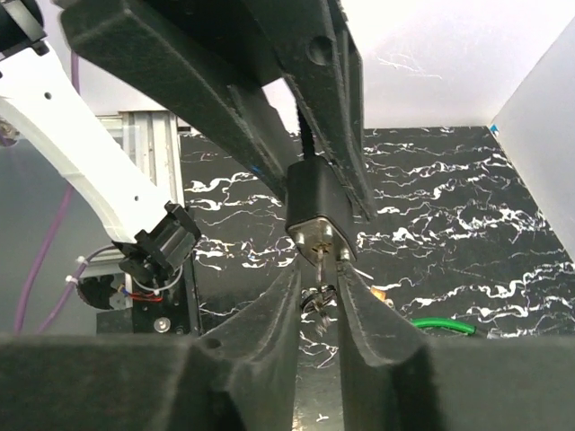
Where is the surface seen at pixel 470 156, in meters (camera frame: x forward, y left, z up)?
(0.823, -0.403, 0.130)

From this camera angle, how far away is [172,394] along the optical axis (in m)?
0.033

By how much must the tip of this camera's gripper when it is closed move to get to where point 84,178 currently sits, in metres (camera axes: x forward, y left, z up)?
(0.240, 0.204, 0.056)

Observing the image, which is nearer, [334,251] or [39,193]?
[334,251]

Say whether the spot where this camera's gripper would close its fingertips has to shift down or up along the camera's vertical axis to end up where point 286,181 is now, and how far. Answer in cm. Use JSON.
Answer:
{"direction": "up", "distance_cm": 3.3}

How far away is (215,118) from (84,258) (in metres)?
0.506

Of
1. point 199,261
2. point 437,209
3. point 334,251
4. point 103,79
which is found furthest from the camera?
point 437,209

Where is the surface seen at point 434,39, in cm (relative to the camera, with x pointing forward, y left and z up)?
(69.7, -27.2, 32.7)

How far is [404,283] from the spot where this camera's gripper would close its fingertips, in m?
0.516

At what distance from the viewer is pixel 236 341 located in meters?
0.075

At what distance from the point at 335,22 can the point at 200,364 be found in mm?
138

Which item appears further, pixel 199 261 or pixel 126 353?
pixel 199 261

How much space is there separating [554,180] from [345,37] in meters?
0.808

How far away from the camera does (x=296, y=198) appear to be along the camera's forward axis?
0.140m

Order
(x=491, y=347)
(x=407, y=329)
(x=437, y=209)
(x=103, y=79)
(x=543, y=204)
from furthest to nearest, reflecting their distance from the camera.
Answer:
(x=543, y=204) → (x=437, y=209) → (x=103, y=79) → (x=407, y=329) → (x=491, y=347)

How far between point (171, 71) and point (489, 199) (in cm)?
78.4

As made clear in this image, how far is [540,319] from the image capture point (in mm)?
627

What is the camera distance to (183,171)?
0.675 m

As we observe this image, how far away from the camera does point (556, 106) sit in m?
0.741

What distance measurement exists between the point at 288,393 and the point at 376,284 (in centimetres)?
55.0

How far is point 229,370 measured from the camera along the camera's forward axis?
0.045 m

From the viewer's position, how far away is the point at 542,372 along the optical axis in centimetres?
3.0

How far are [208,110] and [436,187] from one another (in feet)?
2.301

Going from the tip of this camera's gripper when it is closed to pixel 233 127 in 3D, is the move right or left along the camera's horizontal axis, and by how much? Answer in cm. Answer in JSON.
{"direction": "left", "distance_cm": 3.1}

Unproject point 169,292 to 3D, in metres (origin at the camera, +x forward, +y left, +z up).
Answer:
(0.552, 0.161, -0.106)

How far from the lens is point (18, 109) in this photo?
34.1 cm

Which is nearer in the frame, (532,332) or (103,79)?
(532,332)
